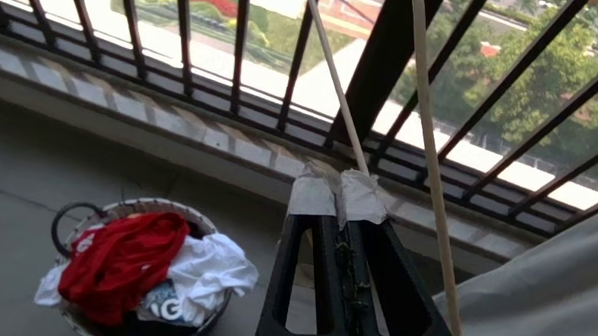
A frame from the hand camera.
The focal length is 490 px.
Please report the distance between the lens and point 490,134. 110.7 cm.
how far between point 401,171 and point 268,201 42.3 cm.
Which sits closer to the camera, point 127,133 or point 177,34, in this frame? Point 177,34.
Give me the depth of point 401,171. 128.6 cm.
